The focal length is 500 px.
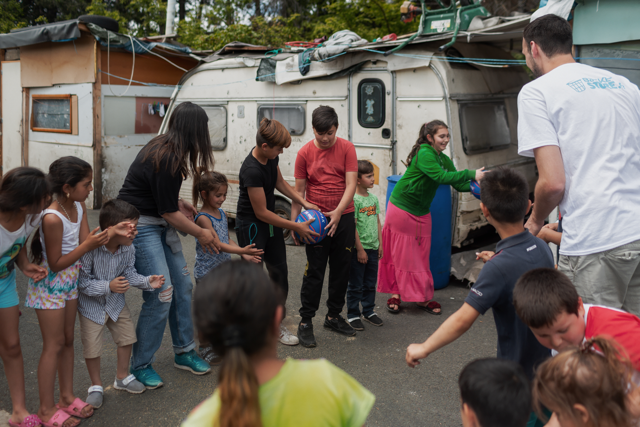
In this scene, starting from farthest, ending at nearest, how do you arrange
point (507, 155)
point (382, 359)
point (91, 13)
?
point (91, 13) > point (507, 155) > point (382, 359)

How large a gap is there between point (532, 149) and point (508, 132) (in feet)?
16.0

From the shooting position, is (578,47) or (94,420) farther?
(578,47)

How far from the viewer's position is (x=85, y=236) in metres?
3.13

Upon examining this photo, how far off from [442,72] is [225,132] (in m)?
3.79

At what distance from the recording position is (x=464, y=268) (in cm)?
584

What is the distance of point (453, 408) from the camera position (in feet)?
11.0

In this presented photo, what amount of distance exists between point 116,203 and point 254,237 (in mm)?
1143

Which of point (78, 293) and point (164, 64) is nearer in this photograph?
point (78, 293)

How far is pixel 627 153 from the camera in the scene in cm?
240

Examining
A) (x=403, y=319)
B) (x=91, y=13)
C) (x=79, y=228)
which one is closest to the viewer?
(x=79, y=228)

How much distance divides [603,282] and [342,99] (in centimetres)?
487

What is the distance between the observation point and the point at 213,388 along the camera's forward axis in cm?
360

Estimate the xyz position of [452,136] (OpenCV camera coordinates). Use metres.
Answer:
(1.53, -0.89, 5.83)

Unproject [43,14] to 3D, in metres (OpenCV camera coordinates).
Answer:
(-9.80, -7.06, 17.86)

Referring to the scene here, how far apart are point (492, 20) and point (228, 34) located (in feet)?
27.3

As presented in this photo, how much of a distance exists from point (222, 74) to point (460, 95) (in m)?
4.02

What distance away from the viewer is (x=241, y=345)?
1318mm

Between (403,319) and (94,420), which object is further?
(403,319)

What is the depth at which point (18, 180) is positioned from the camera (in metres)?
2.64

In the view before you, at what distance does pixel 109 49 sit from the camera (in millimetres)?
9617

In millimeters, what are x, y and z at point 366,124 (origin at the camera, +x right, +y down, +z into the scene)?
(611, -1168, 6598)

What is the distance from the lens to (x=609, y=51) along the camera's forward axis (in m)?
4.52
